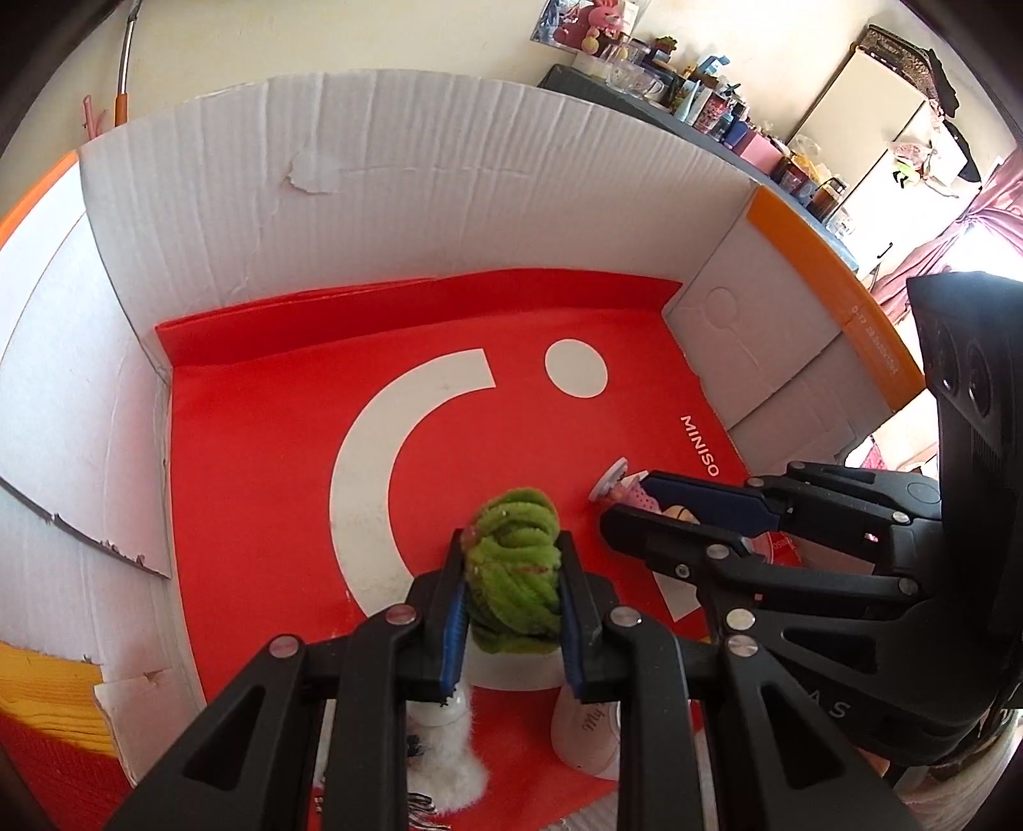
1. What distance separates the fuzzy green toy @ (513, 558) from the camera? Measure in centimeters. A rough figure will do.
9cm.
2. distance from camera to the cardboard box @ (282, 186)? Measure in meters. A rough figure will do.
0.08m.
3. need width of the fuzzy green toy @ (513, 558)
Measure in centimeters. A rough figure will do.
2cm.
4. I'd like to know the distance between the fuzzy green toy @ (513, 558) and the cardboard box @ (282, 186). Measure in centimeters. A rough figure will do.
13cm.
